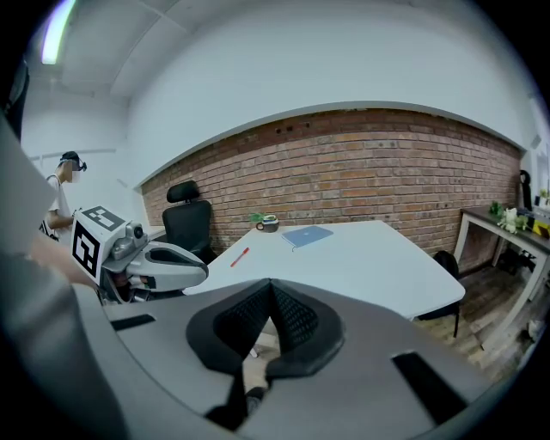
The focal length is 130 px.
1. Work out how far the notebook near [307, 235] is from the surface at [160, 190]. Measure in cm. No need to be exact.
about 186 centimeters
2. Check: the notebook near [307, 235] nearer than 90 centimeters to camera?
yes
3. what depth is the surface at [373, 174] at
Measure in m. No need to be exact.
about 0.68 meters
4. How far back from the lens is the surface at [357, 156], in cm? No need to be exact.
about 69 centimeters
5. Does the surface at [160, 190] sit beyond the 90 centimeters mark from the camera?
yes
